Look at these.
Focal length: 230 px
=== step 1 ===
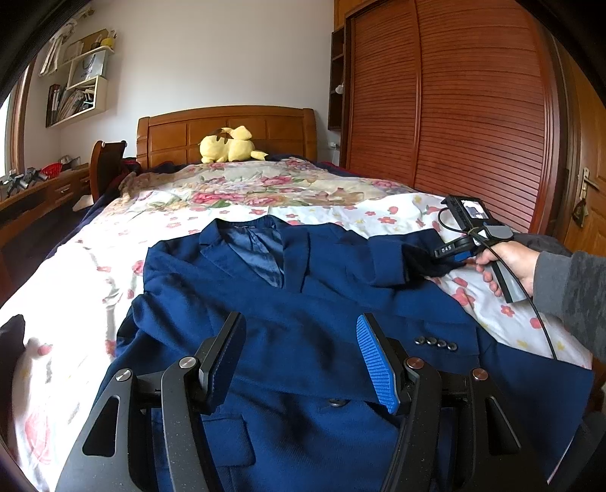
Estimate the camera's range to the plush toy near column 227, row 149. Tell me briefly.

Roughly 150.7 cm from the viewpoint.

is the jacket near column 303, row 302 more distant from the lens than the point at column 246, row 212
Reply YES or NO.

NO.

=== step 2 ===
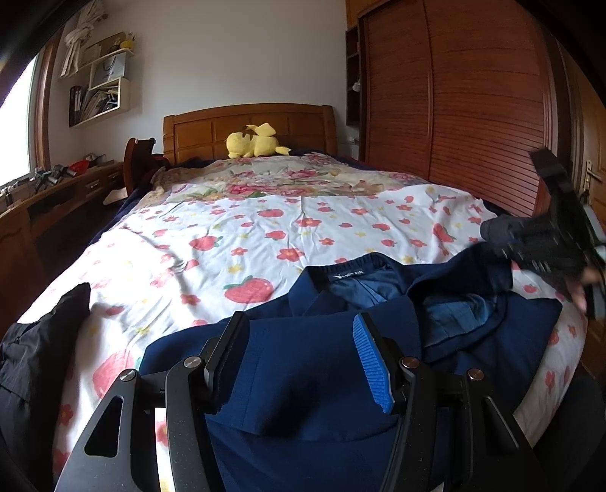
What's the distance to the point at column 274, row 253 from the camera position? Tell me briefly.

That's 40.1 cm.

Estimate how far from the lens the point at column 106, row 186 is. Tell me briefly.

Somewhere near 134.3 cm.

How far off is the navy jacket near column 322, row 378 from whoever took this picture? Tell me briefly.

It's about 14.0 cm away.

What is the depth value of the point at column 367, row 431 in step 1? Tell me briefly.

Its depth is about 14.5 cm.

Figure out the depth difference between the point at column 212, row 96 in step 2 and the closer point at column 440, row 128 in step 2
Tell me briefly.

That's about 65.5 cm.

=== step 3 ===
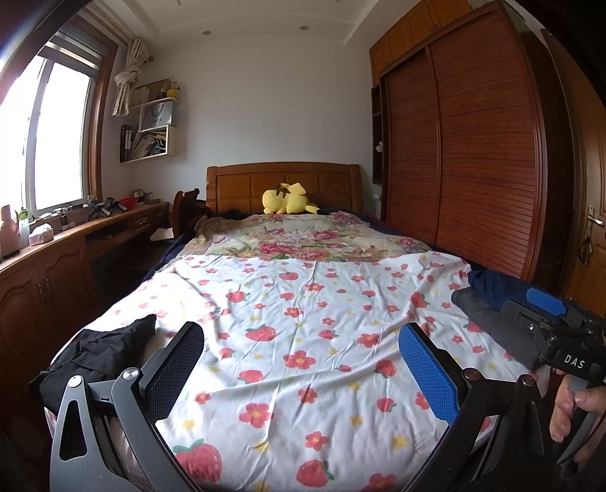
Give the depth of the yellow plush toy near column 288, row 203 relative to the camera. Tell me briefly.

Its depth is about 206.7 cm.

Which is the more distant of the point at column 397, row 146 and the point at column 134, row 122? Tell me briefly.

The point at column 134, row 122 is deeper.

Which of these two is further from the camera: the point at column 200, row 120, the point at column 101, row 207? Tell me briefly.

The point at column 200, row 120, it's more distant.

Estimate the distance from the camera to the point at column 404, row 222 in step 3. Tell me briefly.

Looks like 159.8 cm.

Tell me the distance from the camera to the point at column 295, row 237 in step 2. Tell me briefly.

It's roughly 45.4 cm from the lens.

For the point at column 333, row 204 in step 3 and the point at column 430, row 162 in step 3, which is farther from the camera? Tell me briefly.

Looks like the point at column 333, row 204 in step 3.

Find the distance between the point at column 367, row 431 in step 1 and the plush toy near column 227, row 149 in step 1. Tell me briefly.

Around 172.2 cm.

